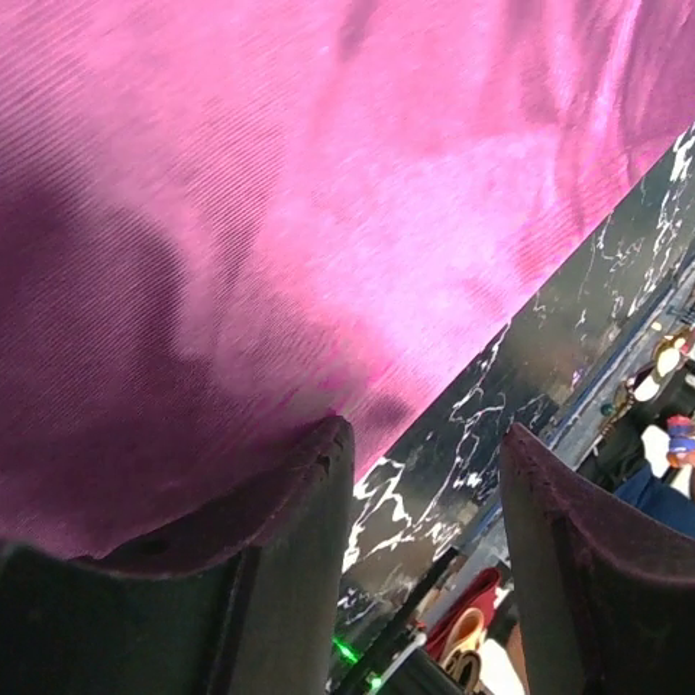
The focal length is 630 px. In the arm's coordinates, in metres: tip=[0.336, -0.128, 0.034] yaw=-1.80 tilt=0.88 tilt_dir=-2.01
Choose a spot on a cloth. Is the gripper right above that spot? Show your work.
Cloth: pixel (207, 213)
Spot straight below the gripper: (379, 393)
Offset right in the picture ≈ -0.020 m
Offset up in the picture ≈ 0.076 m
Picture right, in the arm's axes = (cos(yaw), sin(yaw)) = (cos(-1.80), sin(-1.80)) = (-0.227, -0.974)
Picture up, in the arm's axes = (-sin(yaw), cos(yaw)) = (0.974, -0.227)
Move = offset right × picture right + offset up × picture up = -0.020 × (-0.227, -0.974) + 0.076 × (0.974, -0.227) = (0.079, 0.002) m
Goal = tip + move = (0.336, -0.128) + (0.079, 0.002) = (0.415, -0.126) m
Length of the move = √(0.079² + 0.002²) = 0.079 m
Lined up (within 0.02 m)? 0.079 ≥ 0.02, so no
